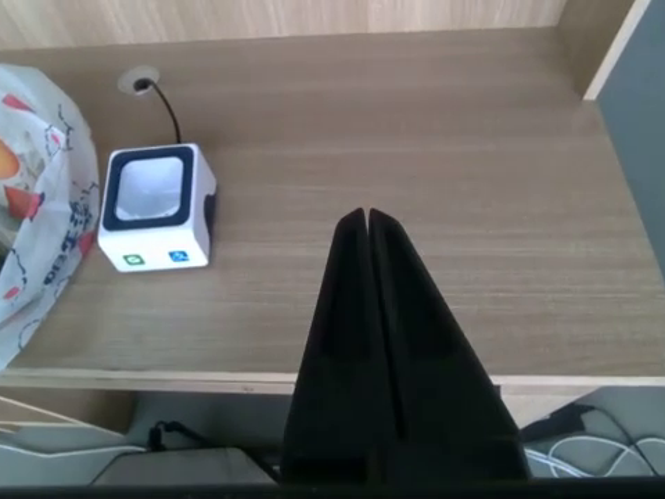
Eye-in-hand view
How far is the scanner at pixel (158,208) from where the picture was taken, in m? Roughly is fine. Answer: 0.43 meters
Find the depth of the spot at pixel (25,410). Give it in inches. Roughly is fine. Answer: 40 inches
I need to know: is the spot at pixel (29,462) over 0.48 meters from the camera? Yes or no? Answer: Yes
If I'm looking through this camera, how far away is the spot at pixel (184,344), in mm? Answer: 423 millimeters
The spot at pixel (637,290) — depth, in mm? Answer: 448 millimeters
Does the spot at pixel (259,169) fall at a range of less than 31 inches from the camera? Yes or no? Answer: Yes
